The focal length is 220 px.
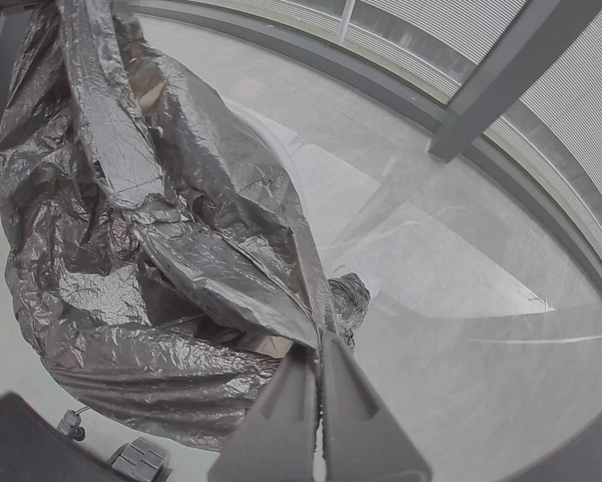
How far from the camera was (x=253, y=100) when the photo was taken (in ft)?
1.52

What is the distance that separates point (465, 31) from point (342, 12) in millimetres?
322

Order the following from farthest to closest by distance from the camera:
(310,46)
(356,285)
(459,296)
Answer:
(310,46) → (459,296) → (356,285)

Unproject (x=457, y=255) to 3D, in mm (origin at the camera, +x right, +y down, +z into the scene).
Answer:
(330, 38, 413)

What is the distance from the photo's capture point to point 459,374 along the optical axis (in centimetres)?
34.5

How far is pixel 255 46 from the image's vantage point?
534 mm

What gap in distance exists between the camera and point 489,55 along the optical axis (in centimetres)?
29.7

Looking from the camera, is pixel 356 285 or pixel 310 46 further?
pixel 310 46

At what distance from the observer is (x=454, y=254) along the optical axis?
16.25 inches

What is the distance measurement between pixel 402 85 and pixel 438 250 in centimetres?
45.5

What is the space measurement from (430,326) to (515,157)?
0.56 meters

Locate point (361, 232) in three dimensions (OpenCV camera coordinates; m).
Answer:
(0.111, -0.014, 0.403)

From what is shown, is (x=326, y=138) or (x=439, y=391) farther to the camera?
(x=326, y=138)

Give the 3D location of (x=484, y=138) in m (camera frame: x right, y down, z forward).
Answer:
(0.522, -0.280, 0.476)

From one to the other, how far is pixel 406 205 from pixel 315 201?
191 mm

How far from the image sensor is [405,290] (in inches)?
15.03

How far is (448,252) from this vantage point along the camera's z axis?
1.353 feet

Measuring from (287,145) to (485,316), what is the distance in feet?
1.83

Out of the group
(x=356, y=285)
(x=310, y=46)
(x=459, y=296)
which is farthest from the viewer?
(x=310, y=46)

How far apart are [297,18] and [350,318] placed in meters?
0.78

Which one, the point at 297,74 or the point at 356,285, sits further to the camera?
the point at 297,74

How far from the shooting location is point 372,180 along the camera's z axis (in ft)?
1.44

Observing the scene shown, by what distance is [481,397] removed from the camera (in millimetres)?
333
